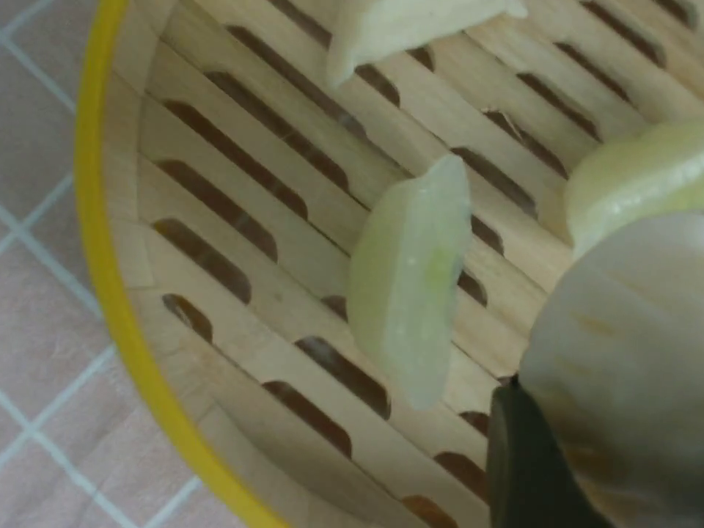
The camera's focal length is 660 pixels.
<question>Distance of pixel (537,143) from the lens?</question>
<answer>190 millimeters</answer>
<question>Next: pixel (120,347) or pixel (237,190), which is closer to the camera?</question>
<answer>pixel (120,347)</answer>
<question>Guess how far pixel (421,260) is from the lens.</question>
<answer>168 millimeters</answer>
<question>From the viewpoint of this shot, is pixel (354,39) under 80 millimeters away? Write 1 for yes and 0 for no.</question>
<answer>0</answer>
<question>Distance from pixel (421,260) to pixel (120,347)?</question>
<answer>74 millimeters</answer>
